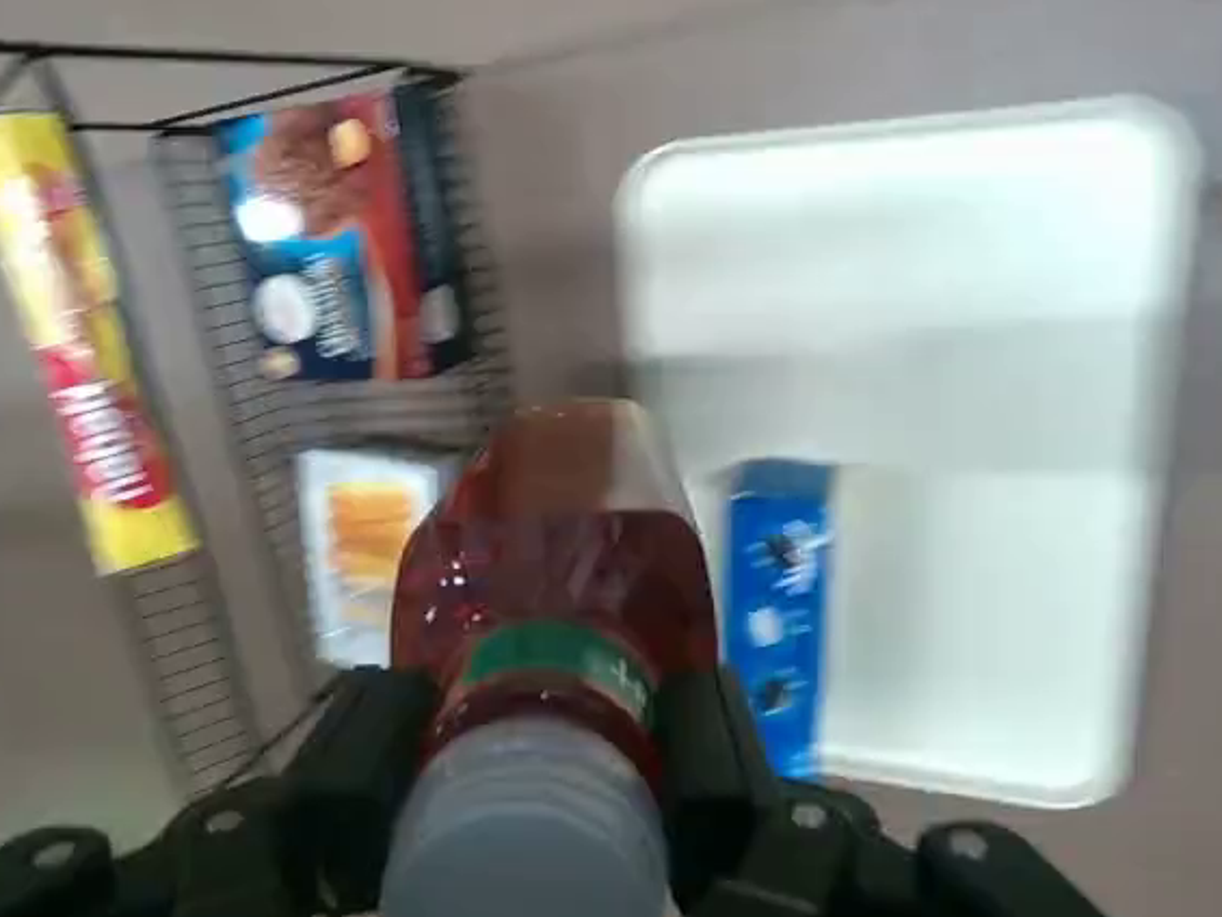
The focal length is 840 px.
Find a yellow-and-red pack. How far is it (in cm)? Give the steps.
Location: (18, 154)
Endpoints: (5, 114), (152, 564)
Size in the image = √((152 - 5)² + (564 - 114)²) = 473 px
True size ≈ 20.0 cm
Depth = focal length · true size / size in the image = 840 · 20.0 / 473 = 35.5 cm
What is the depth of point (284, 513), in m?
0.606
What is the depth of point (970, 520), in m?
0.455
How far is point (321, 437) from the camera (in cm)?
57.6
